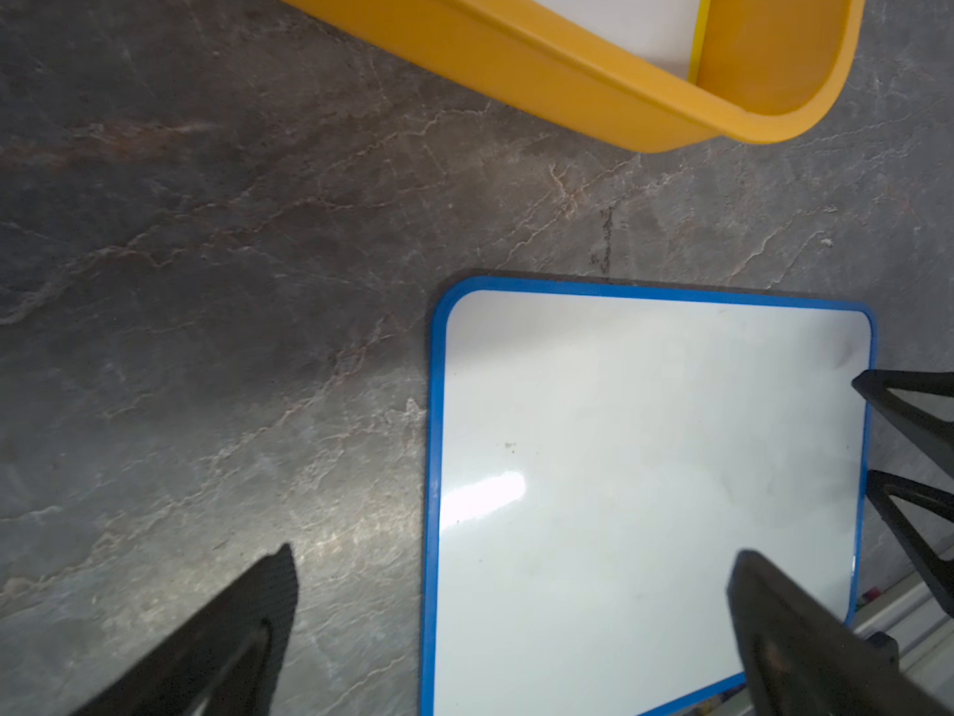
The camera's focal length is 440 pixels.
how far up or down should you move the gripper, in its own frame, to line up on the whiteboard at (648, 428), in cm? Move 5.3 cm down.
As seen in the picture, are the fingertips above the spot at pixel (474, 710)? Yes.
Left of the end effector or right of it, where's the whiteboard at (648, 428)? My answer: right.
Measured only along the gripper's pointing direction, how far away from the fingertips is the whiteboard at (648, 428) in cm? About 11.4 cm along the axis.
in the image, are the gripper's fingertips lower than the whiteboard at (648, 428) Yes.
